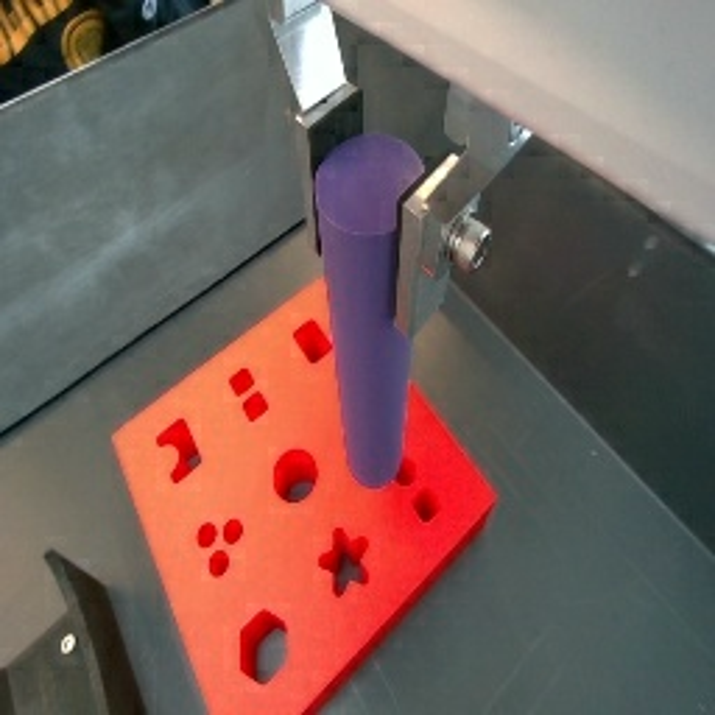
### Does the gap between the lens and the point at column 336, row 590 exceed 20 cm? (yes/no)
Yes

### Please estimate how far the point at column 258, row 213 lies from the point at column 559, row 688. A rough figure will do. Reply in plain English.
distance from the point at column 258, row 213 to the point at column 559, row 688 is roughly 46 cm

### Work out how far the point at column 640, row 414 is from the camera's viewpoint. A rough figure will do. Reply in plain English.
The picture puts the point at column 640, row 414 at a depth of 37 cm.

### From this vantage point, how far off is the point at column 263, row 534? A rough figure will do. Reply in plain English.
Relative to the camera, the point at column 263, row 534 sits at a depth of 33 cm.

